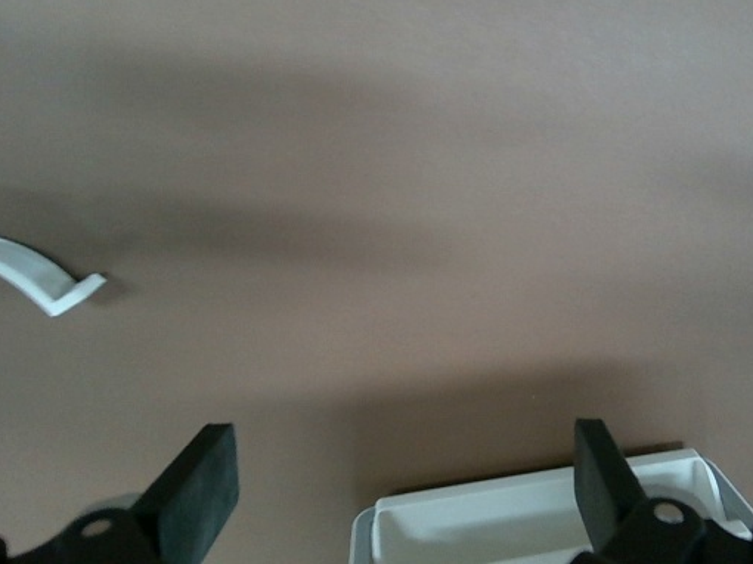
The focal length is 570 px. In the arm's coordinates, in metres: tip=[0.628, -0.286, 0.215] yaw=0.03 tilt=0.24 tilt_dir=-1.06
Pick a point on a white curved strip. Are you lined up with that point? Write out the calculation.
White curved strip: at (8, 260)
Where the gripper would land: (389, 212)
Gap right in the picture ≈ -0.226 m
Gap up in the picture ≈ -0.011 m
Picture right, in the arm's axes = (cos(yaw), sin(yaw)) = (cos(0.03), sin(0.03)) = (1.000, 0.030)
Picture up, in the arm's axes = (-sin(yaw), cos(yaw)) = (-0.030, 1.000)
Move = gap right · picture right + gap up · picture up = -0.226 · (1.000, 0.030) + (-0.011) · (-0.030, 1.000) = (-0.226, -0.018) m
New position = tip + move = (0.628, -0.286) + (-0.226, -0.018) = (0.402, -0.304) m
Length of the move = √((-0.226)² + (-0.018)²) = 0.227 m
Lined up (within 0.02 m)? 0.227 ≥ 0.02, so no
